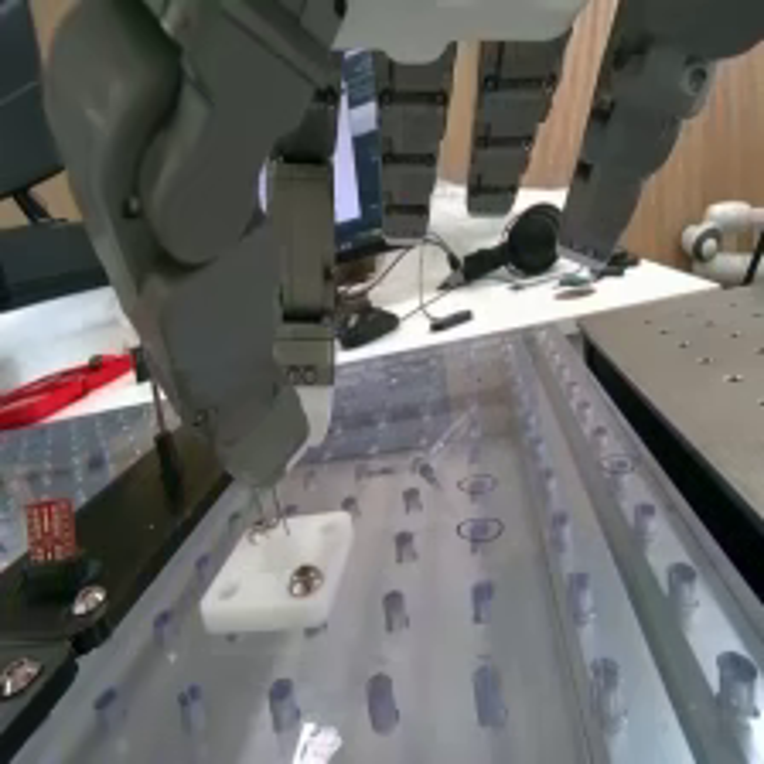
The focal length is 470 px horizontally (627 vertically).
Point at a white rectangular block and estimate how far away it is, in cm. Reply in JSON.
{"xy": [240, 598], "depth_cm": 13.9}
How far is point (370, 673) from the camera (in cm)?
11.7
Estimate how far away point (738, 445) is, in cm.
16.3
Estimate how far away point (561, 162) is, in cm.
226.1
